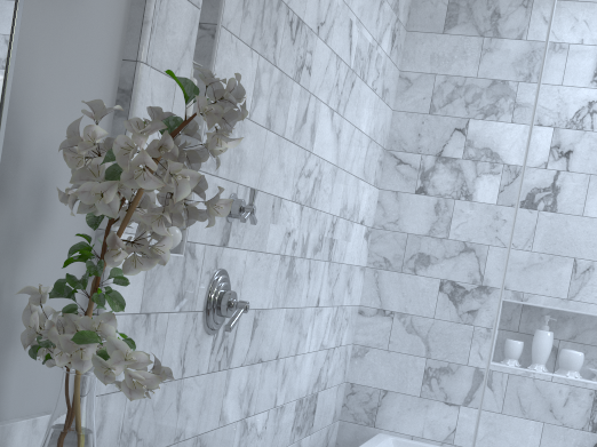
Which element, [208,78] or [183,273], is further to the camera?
[183,273]

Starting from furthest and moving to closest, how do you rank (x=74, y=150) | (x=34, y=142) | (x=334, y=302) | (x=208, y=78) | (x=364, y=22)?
1. (x=364, y=22)
2. (x=334, y=302)
3. (x=34, y=142)
4. (x=74, y=150)
5. (x=208, y=78)

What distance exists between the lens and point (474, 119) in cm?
659

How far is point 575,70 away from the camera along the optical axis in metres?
6.54

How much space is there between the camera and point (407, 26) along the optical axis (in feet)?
23.0

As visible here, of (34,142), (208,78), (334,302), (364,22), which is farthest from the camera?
(364,22)

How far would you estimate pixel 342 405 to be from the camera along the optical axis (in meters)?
6.01

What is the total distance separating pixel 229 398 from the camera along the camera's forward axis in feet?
16.1

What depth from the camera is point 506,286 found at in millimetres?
6024

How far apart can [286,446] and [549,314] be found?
1.75 meters

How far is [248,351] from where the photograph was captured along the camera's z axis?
16.7 feet

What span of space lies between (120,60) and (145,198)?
43 centimetres

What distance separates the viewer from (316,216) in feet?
19.0

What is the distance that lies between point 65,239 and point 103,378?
0.44 meters

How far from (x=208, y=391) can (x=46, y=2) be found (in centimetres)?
339

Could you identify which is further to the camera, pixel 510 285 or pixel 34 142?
pixel 510 285

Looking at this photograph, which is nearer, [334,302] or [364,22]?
[334,302]

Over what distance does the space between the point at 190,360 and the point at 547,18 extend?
11.3 feet

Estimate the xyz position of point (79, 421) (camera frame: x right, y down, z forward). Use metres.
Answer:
(-0.34, 0.31, 1.55)

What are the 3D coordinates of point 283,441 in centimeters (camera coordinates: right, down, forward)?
(-8, 114, 526)

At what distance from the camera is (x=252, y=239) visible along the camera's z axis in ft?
17.4

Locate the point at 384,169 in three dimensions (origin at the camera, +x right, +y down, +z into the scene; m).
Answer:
(0.54, -0.34, 6.63)

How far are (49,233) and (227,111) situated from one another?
1.64ft
